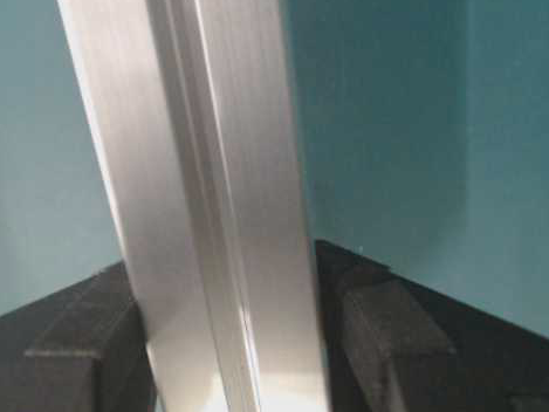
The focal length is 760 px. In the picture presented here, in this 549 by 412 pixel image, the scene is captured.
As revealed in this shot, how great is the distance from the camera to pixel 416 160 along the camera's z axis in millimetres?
253

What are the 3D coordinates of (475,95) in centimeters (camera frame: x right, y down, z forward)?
(6.3, -3.5, 24.3)

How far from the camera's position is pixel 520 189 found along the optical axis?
0.258 m

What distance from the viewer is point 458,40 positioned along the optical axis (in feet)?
0.769

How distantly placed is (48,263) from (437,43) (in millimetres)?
157

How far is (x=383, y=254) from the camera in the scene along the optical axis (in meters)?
0.269

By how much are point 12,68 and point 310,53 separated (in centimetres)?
9.6

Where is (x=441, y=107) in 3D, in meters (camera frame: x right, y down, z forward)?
(0.053, -0.031, 0.245)

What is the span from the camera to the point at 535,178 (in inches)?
10.08

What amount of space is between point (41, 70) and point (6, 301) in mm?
94

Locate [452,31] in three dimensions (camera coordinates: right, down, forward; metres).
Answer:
(0.053, -0.052, 0.233)

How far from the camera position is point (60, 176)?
0.262 metres

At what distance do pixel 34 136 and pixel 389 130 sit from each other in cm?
11.8

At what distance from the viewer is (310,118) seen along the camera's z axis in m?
0.246

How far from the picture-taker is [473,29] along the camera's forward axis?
0.765 feet

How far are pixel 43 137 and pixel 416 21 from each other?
0.415 ft

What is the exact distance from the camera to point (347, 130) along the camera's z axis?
248 mm
